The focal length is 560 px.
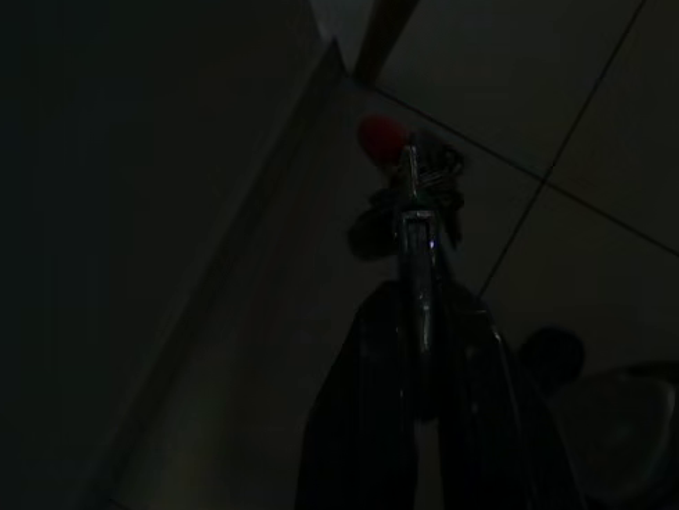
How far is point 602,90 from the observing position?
62.0 cm

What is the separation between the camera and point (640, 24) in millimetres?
616

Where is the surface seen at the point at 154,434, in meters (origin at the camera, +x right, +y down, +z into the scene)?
(-0.221, 0.216, 0.686)

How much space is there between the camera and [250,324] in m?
0.67

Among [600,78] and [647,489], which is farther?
[600,78]

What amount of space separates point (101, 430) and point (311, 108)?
0.42m

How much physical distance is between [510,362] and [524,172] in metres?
0.59

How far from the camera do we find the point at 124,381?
604 mm

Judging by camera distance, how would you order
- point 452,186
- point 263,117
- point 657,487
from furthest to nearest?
point 263,117, point 657,487, point 452,186

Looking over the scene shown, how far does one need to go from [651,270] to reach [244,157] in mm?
473

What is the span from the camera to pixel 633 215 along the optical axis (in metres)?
0.62

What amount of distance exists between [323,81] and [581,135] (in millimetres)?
304

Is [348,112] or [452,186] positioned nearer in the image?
[452,186]

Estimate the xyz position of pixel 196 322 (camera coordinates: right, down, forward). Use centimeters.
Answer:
(-16.4, 7.8, 65.6)

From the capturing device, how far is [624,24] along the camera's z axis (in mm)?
617

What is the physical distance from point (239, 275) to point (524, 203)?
34.6 centimetres

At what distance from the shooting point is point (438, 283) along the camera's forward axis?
0.10 m

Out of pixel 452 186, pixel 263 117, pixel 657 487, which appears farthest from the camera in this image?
pixel 263 117

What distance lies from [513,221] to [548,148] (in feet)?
0.31

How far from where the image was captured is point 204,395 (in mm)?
678

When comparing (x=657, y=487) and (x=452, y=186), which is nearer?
(x=452, y=186)

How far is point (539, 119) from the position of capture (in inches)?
24.70

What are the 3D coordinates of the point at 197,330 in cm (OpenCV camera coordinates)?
(-16.7, 9.0, 67.1)
